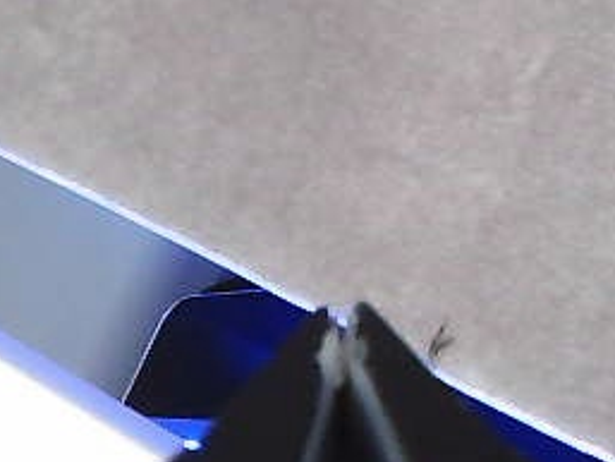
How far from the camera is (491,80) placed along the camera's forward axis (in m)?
0.27

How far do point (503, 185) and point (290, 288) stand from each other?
0.06m

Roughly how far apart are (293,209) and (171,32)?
0.07 metres

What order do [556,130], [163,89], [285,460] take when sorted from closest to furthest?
[285,460], [556,130], [163,89]

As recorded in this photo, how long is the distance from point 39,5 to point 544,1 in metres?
0.15

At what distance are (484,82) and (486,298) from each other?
0.179 ft

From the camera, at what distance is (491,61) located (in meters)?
0.27

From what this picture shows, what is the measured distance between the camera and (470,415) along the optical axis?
103 mm

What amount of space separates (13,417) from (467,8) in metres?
0.17

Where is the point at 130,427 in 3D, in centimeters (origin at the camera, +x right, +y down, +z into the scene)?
(-4.9, 5.4, 30.7)

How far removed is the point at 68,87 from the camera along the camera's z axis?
0.32 meters

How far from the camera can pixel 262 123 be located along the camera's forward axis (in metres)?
0.29

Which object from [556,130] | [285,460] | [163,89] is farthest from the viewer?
[163,89]

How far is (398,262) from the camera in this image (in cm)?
27.8

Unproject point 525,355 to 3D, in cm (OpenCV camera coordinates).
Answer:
(5.3, 3.0, 26.5)

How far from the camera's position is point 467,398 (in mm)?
272

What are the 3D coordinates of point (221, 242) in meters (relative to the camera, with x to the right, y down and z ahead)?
(-0.023, 0.003, 0.296)

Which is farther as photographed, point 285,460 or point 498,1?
point 498,1

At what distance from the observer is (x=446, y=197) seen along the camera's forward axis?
274 mm

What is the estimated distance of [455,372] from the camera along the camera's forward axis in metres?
0.27

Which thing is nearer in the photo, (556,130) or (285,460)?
(285,460)

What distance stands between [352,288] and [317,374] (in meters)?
0.17
